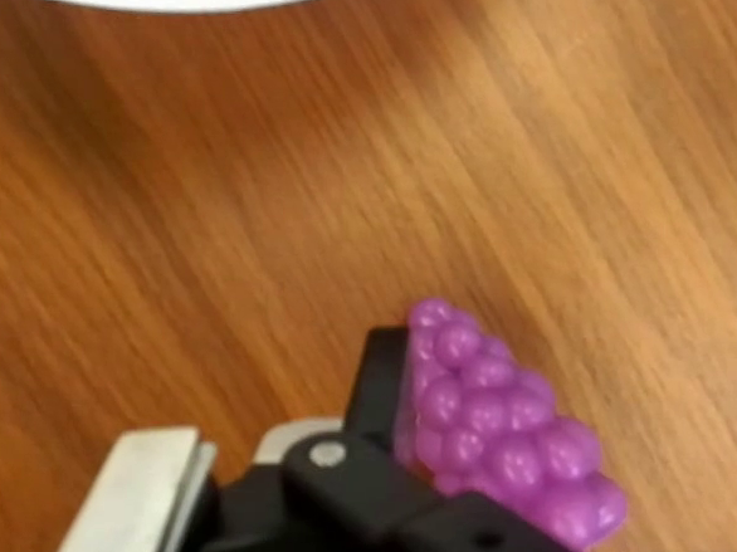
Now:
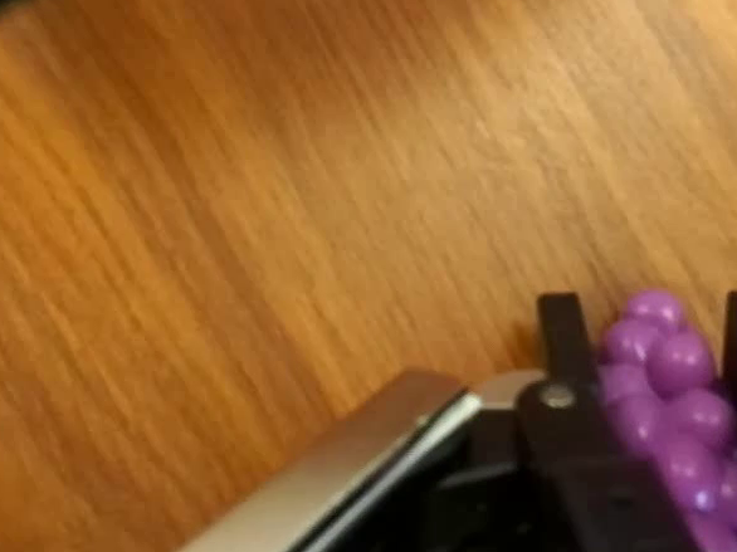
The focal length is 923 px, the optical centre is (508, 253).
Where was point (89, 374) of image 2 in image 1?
[101, 387]
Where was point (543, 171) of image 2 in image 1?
[437, 225]
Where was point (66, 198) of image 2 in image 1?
[75, 255]
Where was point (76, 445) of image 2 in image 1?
[93, 440]
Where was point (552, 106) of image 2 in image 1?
[443, 176]
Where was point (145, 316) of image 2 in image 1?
[141, 343]
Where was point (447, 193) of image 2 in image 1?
[365, 243]
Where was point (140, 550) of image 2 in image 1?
hidden
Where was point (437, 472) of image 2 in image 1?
on the gripper
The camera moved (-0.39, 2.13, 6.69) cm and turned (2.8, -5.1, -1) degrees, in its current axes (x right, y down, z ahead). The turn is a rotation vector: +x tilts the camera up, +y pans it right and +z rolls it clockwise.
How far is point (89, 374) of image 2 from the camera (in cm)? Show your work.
Match in image 1: (101, 387)
Lens distortion: small
With the camera's turn undone = (101, 387) rotated by (-2.8, 5.1, 1) degrees = (190, 422)
Shift in x = 190 − 89 = 101 px
Pixels from centre = 190 − 508 = -318 px
Depth = (focal length × move right − pixels from centre × move ahead) ÷ shift = (923 × (-0.39) − (-318) × 6.69) ÷ 101 = (-359.97 − (-2127.42)) ÷ 101 = 1767.45 ÷ 101 = 17.5 cm
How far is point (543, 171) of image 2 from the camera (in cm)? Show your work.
Match in image 1: (437, 225)
Lens distortion: small
With the camera's turn undone = (437, 225) rotated by (-2.8, 5.1, 1) degrees = (519, 270)
Shift in y = 270 − 171 = 99 px
Pixels from centre = 270 − 253 = 17 px
Depth = (focal length × move down − pixels from centre × move ahead) ÷ shift = (923 × 2.13 − 17 × 6.69) ÷ 99 = (1965.99 − 113.73) ÷ 99 = 1852.26 ÷ 99 = 18.7 cm
